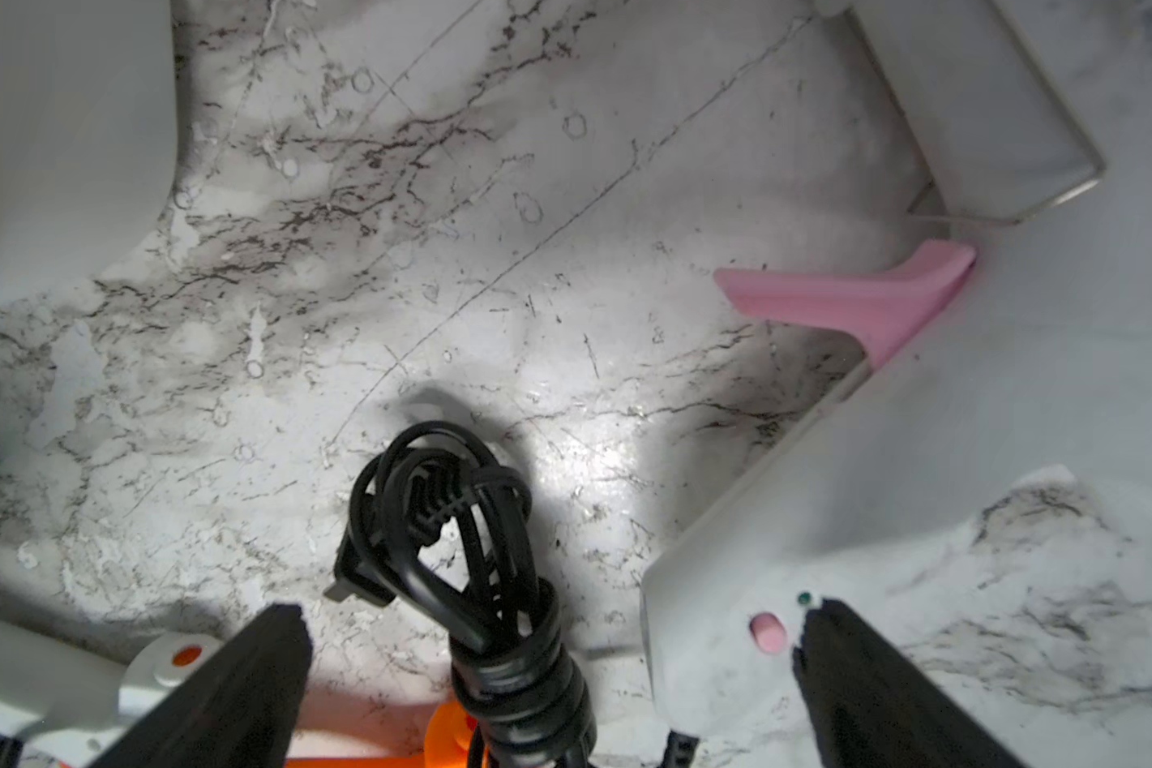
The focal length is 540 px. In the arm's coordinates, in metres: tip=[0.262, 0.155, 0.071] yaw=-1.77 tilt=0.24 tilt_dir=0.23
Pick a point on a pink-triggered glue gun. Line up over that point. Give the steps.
Pink-triggered glue gun: at (1017, 381)
Spot straight below the gripper: (580, 463)
Error right in the picture ≈ 0.083 m
Error up in the picture ≈ 0.040 m
Picture right, in the arm's axes = (cos(yaw), sin(yaw)) = (cos(-1.77), sin(-1.77)) = (-0.198, -0.980)
Picture up, in the arm's axes = (-sin(yaw), cos(yaw)) = (0.980, -0.198)
Move = error right * picture right + error up * picture up = 0.083 * (-0.198, -0.980) + 0.040 * (0.980, -0.198) = (0.023, -0.089) m
Target = tip + move = (0.262, 0.155) + (0.023, -0.089) = (0.285, 0.066) m
Distance to move = sqrt(0.023^2 + (-0.089)^2) = 0.092 m
Already lined up (within 0.02 m)? 0.092 >= 0.02, so no
